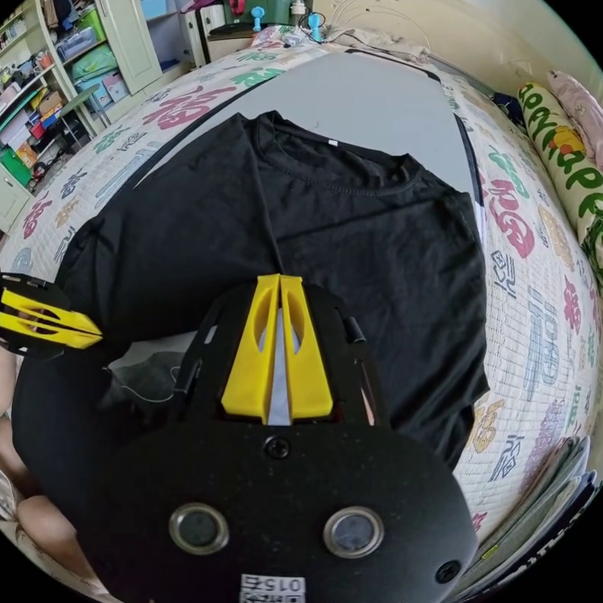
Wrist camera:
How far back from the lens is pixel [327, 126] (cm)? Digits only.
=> 36.1
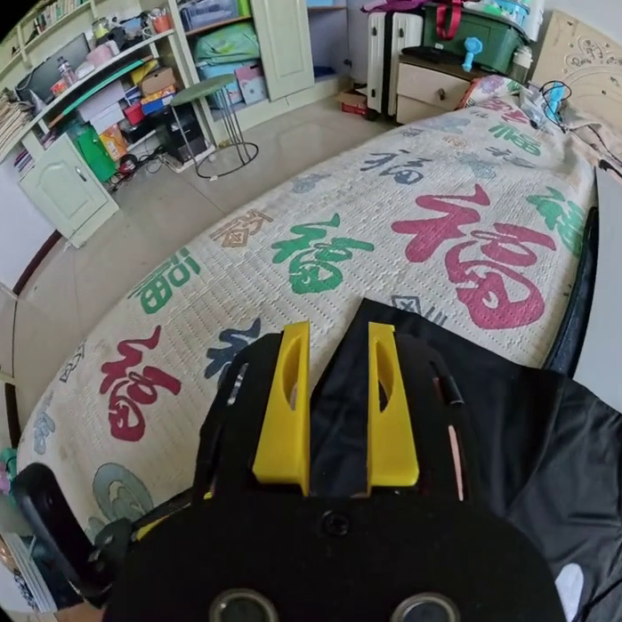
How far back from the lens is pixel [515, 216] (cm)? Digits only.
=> 37.8
